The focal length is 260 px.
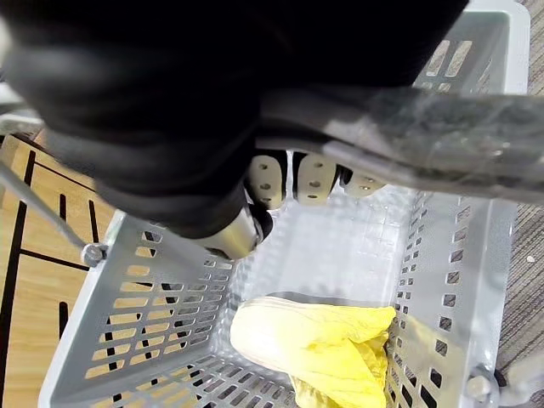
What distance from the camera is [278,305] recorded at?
30.3cm

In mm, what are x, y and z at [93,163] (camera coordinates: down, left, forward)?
(-10, 36, 53)

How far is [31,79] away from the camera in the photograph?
0.042 m

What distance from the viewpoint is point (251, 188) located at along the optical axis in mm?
105

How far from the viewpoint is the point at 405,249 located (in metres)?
0.293

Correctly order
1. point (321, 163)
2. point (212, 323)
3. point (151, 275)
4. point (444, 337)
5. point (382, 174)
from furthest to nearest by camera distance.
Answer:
point (212, 323) > point (151, 275) > point (444, 337) > point (321, 163) > point (382, 174)

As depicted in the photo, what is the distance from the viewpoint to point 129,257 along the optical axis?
0.752 feet

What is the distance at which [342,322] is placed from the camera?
0.892 feet

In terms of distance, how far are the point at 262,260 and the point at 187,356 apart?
152mm

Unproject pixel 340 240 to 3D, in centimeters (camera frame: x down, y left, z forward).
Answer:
(3.5, -10.0, 34.1)

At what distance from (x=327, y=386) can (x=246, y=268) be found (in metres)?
0.176

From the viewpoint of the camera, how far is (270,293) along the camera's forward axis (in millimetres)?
359

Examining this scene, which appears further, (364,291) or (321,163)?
(364,291)

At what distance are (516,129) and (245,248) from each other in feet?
0.289

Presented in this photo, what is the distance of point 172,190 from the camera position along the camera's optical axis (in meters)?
0.061

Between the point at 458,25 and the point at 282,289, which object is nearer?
the point at 458,25

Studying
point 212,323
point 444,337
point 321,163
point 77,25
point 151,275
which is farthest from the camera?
point 212,323

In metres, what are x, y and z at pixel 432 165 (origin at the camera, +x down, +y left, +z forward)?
(-0.011, -0.036, 0.056)

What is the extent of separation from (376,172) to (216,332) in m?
0.355

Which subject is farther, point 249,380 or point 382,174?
point 249,380

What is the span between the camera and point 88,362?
0.717ft

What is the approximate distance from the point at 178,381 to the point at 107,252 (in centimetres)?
16.1

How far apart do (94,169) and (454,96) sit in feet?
0.258
